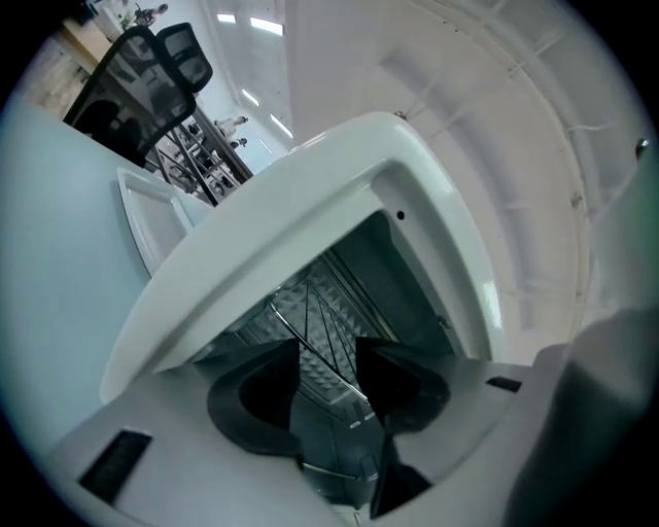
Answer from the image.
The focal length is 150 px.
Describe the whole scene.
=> A fisheye view shows a gripper with two black fingers in front of a white-framed opening, with a wire rack and a textured surface inside. A white tray lies on a pale blue surface to the left, near a black mesh-backed chair. Farther back are people in a bright room with white walls and strip ceiling lights.
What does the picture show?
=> A gripper with black fingers points into an open white-framed appliance with a metal wire rack inside, in a bright room.
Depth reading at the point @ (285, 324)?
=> About 28.9 centimeters.
